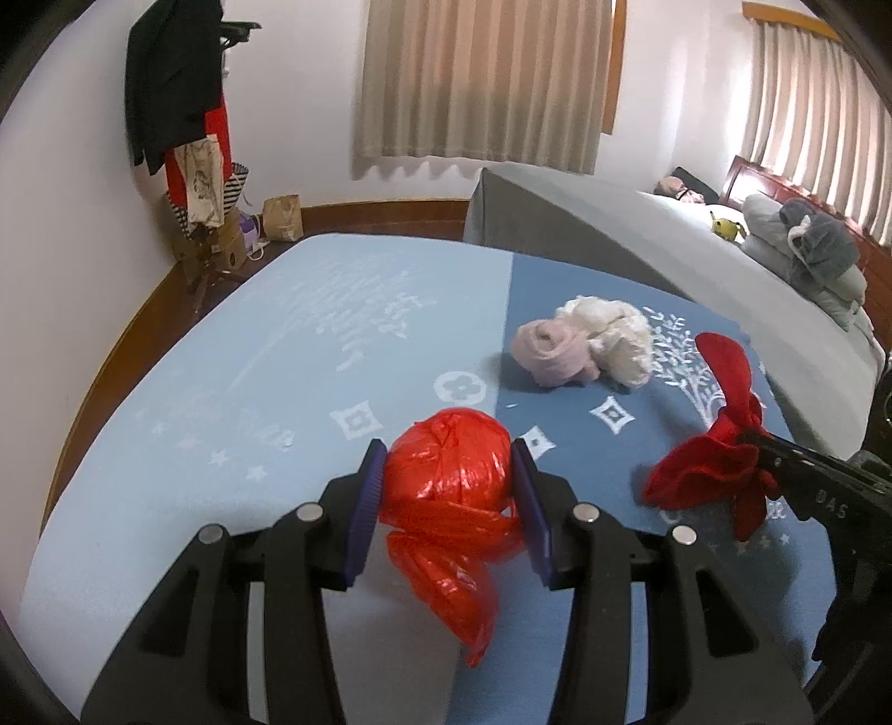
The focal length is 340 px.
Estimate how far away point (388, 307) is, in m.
0.289
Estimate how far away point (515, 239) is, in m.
1.271
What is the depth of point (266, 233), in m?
1.692
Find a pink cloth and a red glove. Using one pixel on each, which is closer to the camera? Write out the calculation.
Pink cloth: pixel (549, 348), depth ≈ 19.3 cm
Red glove: pixel (711, 467), depth ≈ 14.1 cm
Depths: 14.1 < 19.3
Closer: red glove
